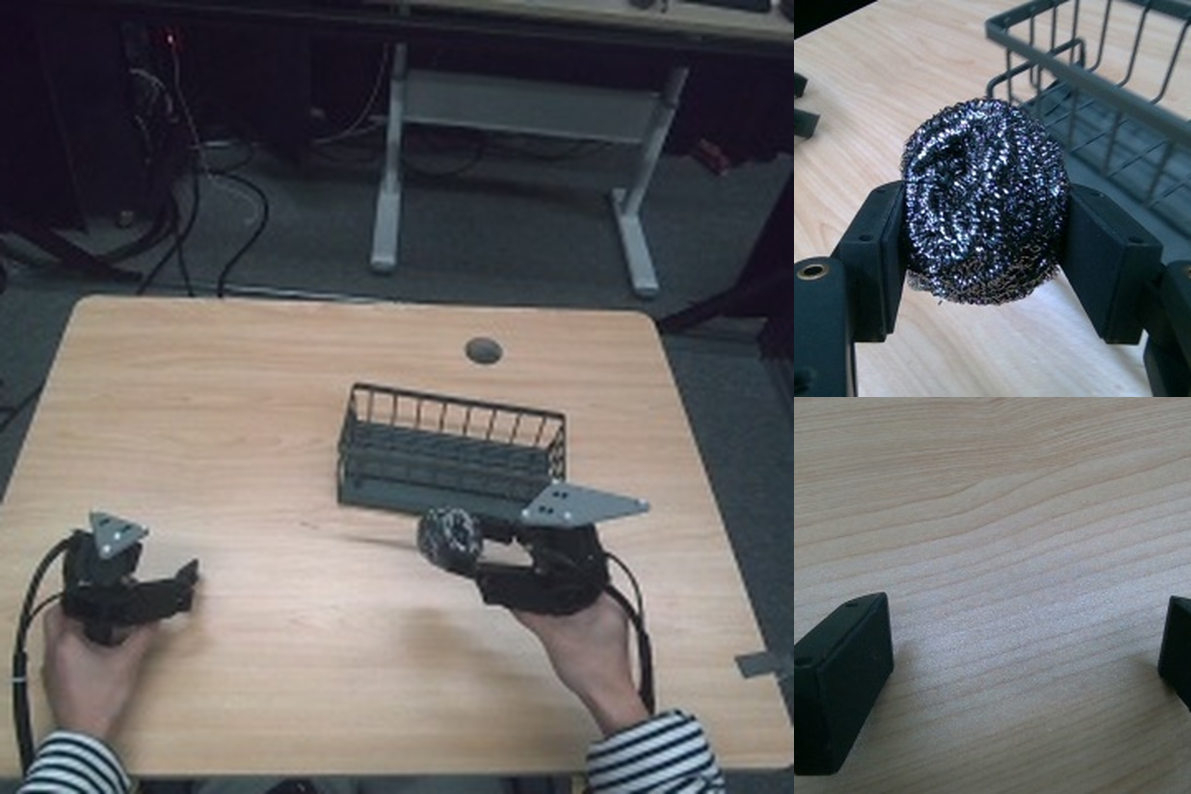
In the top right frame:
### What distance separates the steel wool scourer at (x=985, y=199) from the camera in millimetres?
87 millimeters

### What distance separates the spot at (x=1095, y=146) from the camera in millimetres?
248 millimeters

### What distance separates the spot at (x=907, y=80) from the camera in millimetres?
371 millimeters

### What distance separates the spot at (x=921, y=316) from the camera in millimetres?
206 millimeters

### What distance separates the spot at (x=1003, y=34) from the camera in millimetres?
203 millimeters

